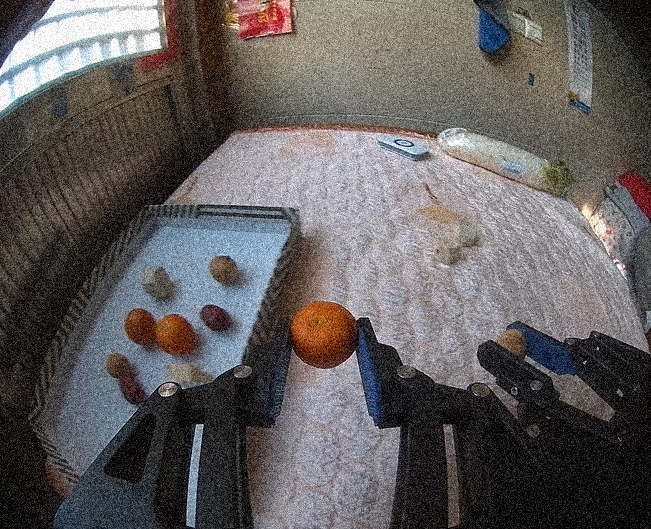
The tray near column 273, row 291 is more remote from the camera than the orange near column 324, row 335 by 0.089 meters.
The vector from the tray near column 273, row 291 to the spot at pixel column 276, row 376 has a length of 0.116 meters.
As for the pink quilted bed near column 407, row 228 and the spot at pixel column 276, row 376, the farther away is the pink quilted bed near column 407, row 228.
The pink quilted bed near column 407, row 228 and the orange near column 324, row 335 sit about 0.219 meters from each other.
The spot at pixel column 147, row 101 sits 0.357 meters from the camera.
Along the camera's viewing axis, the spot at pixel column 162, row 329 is 0.165 meters out.
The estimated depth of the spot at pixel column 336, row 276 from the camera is 0.234 meters.
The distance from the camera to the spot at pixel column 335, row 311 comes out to 0.110 meters.
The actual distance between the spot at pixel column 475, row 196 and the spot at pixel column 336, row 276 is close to 0.282 meters.
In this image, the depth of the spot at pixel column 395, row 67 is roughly 0.542 meters.
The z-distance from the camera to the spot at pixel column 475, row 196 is 0.336 meters.
